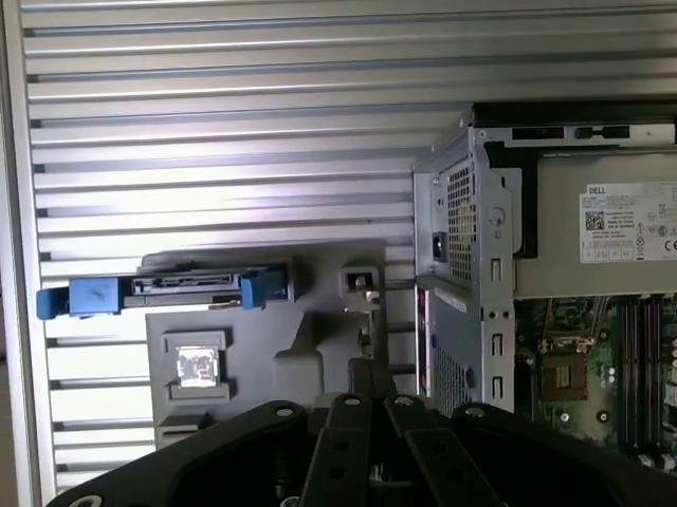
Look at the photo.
The breadth of the small square silver processor chip at (198,361) is about 36 mm.
The range from the camera to the small square silver processor chip at (198,361) is 361 mm.
